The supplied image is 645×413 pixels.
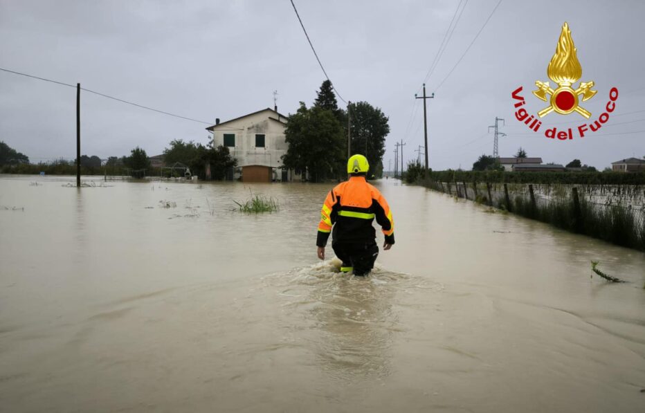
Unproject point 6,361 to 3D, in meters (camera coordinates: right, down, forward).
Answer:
(-2.39, 1.17, 3.63)

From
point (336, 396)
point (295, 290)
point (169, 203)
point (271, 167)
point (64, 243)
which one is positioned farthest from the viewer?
point (271, 167)

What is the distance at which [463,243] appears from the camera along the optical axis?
34.0 feet

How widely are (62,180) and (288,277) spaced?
146ft

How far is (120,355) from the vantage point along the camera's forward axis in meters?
3.77

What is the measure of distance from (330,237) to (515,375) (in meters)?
7.18

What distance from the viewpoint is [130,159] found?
57.3 m

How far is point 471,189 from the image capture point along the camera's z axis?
83.0 ft

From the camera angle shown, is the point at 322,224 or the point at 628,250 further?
the point at 628,250

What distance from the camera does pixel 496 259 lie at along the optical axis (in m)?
8.38

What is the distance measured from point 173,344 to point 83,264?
414 cm

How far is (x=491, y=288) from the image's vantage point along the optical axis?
20.6 ft

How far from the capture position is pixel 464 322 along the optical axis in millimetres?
4734

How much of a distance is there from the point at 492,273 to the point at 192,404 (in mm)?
5385

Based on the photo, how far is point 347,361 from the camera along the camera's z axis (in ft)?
12.1

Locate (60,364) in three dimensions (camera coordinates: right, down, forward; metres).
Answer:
(-1.96, 1.18, 3.60)

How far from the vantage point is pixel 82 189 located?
2973 centimetres

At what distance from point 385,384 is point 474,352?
1001 mm

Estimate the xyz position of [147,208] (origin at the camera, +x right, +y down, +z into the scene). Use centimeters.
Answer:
(-617, 7, 1694)

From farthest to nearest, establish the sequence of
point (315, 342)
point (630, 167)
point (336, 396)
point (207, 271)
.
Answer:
point (630, 167) → point (207, 271) → point (315, 342) → point (336, 396)

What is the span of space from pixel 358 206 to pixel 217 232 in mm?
6150

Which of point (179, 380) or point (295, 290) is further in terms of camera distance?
point (295, 290)

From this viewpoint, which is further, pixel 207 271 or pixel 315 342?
pixel 207 271
